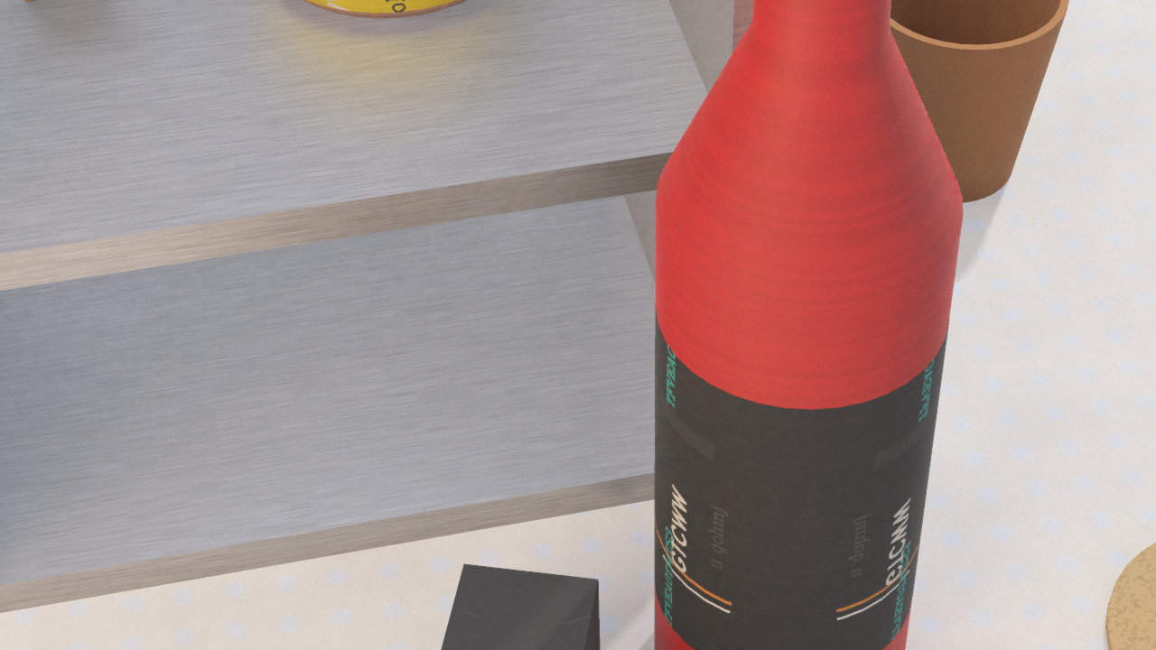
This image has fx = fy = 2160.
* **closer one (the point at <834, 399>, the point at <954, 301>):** the point at <834, 399>
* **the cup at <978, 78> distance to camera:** 0.767 meters
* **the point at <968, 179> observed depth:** 0.809 meters
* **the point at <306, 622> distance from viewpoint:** 0.679 meters
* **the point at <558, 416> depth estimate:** 0.724 meters
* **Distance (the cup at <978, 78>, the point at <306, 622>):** 0.304 meters
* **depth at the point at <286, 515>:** 0.694 meters
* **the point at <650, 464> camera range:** 0.707 meters
